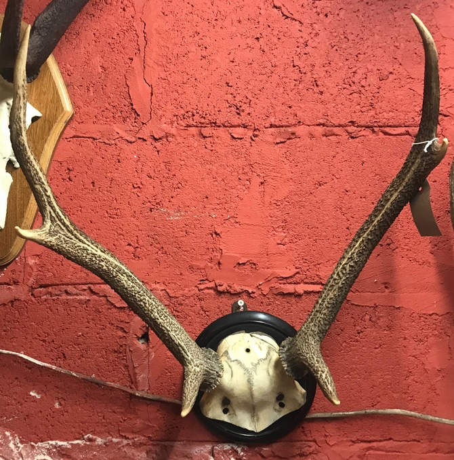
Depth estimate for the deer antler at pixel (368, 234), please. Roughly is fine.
869 mm
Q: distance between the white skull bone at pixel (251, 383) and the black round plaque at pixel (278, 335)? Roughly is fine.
112 mm
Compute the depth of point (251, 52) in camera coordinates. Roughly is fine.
1154 mm
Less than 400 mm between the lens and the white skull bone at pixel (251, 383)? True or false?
false
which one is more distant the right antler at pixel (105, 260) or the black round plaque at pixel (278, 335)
the black round plaque
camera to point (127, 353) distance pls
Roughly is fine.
1094 mm
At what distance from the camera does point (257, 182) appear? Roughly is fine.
1134 mm
